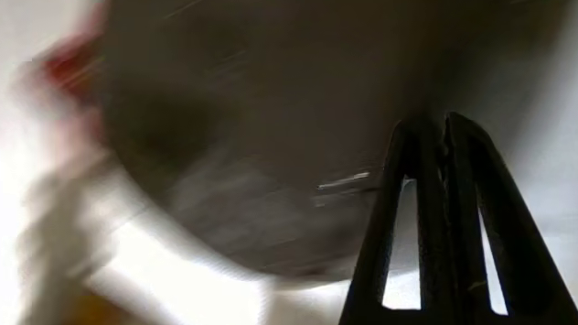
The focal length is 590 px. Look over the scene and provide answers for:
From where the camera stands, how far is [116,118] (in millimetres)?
388

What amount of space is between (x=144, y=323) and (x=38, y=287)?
0.202 m

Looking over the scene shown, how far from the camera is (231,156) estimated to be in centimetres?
32.1

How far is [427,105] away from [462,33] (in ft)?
0.120

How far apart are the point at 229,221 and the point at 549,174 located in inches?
9.18

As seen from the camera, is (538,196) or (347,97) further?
(538,196)

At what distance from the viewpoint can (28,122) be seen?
2.700 ft

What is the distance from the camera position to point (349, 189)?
10.75 inches

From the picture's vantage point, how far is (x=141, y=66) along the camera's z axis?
369mm

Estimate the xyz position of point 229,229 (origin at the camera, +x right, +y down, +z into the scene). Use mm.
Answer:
(-30, 35, 324)

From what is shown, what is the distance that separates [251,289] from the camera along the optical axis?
0.546 metres

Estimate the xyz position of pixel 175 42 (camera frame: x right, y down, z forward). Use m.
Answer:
(-0.062, -0.067, 0.348)

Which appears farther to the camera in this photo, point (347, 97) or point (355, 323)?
point (347, 97)

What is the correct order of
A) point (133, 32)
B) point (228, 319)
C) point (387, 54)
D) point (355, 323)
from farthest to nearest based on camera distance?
point (228, 319) > point (133, 32) > point (387, 54) > point (355, 323)

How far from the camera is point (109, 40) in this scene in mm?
390

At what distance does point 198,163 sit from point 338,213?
0.326 feet

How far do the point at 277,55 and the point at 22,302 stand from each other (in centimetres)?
63.3

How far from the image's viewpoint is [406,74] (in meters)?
0.260

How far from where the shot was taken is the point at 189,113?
342 millimetres

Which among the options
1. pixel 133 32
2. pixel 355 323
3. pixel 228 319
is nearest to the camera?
pixel 355 323

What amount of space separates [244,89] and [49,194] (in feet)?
1.762

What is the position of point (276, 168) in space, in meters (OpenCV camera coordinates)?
(-0.005, 0.003, 0.301)

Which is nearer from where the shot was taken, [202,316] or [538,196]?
[538,196]
